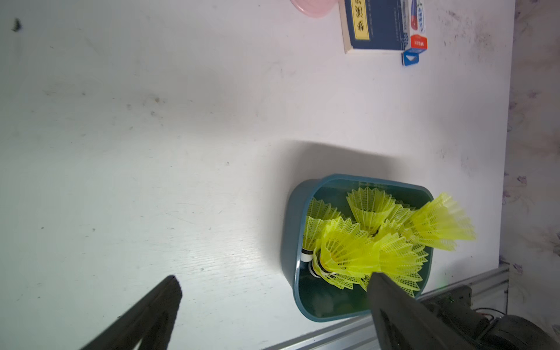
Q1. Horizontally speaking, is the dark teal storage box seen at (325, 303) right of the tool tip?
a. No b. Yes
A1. b

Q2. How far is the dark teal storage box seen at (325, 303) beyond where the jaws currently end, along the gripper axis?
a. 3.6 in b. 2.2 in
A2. a

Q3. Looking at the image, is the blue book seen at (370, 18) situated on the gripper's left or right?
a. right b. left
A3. a

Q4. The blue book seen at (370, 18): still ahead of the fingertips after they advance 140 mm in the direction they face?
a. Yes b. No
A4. a

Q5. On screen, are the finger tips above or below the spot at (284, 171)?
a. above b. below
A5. b

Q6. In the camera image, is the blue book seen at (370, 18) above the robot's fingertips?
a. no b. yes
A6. b

